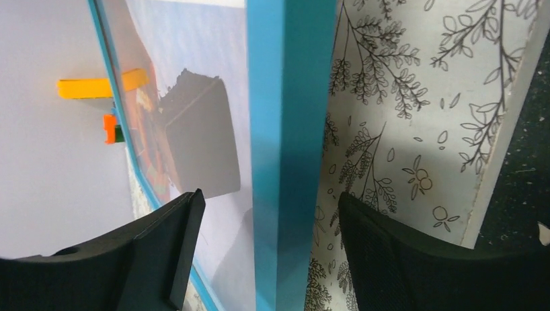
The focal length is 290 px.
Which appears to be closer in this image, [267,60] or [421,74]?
[267,60]

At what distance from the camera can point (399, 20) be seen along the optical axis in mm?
117

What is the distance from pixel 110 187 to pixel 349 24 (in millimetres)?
724

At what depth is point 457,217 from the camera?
111 millimetres

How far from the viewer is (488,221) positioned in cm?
10.5

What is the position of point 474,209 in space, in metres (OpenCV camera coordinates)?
(0.073, 0.020, 0.106)

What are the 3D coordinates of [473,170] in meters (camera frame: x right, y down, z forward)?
(0.072, 0.006, 0.104)

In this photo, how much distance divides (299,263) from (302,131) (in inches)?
2.57

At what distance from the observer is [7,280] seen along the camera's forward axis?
0.144ft

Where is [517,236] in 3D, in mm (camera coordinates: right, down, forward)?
(84, 28, 99)

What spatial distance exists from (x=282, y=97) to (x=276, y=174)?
28 millimetres

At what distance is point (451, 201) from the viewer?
11.2cm

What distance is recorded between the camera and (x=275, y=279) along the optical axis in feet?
0.43

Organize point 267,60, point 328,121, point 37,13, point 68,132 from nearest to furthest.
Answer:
1. point 267,60
2. point 328,121
3. point 37,13
4. point 68,132

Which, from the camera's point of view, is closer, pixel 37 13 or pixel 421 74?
pixel 421 74

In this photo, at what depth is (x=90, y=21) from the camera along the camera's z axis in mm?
580

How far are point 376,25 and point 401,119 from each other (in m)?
0.04

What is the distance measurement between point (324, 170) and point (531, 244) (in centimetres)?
9.2

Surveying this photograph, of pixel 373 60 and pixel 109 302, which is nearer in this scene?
pixel 109 302

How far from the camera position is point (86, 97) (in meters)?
0.56

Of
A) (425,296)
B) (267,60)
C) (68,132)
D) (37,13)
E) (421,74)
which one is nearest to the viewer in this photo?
(425,296)

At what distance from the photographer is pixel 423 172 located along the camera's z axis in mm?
119

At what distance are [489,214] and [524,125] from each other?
0.110 feet
